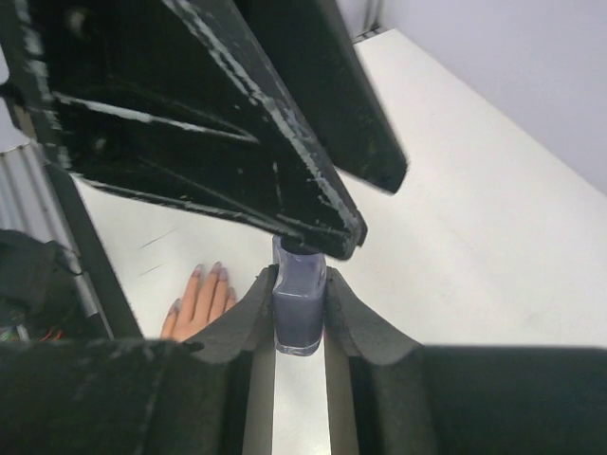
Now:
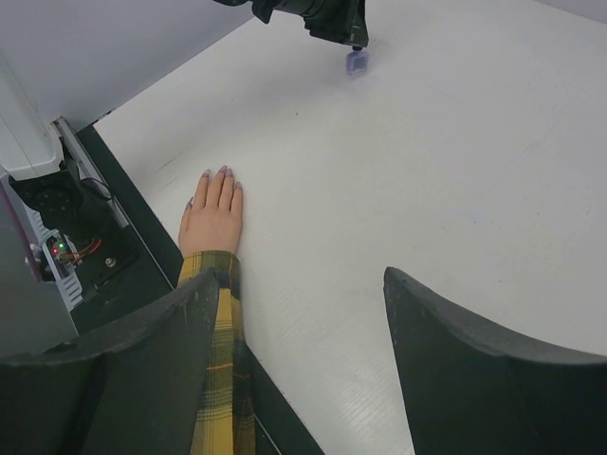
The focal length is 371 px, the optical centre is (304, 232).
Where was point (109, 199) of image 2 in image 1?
[78, 275]
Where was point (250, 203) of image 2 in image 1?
hidden
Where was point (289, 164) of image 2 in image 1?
hidden
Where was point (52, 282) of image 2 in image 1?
out of view
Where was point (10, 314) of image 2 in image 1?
out of view
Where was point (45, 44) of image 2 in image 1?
hidden
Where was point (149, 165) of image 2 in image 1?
[131, 238]
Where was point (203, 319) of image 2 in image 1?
on the gripper
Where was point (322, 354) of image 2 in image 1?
out of view
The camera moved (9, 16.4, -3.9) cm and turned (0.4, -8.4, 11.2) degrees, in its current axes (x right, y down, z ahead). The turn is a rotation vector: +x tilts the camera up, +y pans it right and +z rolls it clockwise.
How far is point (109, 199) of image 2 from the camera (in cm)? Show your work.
Same point in image 1: (78, 275)
Lens distortion: small
Without the rotation = (78, 275) rotated by (-0.4, 8.4, -11.2) degrees = (158, 310)
Disparity in y = 310 - 199 = 111 px
Pixels from centre = 310 - 232 = 78 px
Depth = (focal length · move down - pixels from centre · move ahead) / disparity = (371 · 16.4 - 78 · (-3.9)) / 111 = (6084.4 - (-304.2)) / 111 = 6388.6 / 111 = 57.6 cm
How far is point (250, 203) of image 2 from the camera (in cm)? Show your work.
Same point in image 1: hidden, so can't triangulate
Depth by eye ≈ 52.7 cm
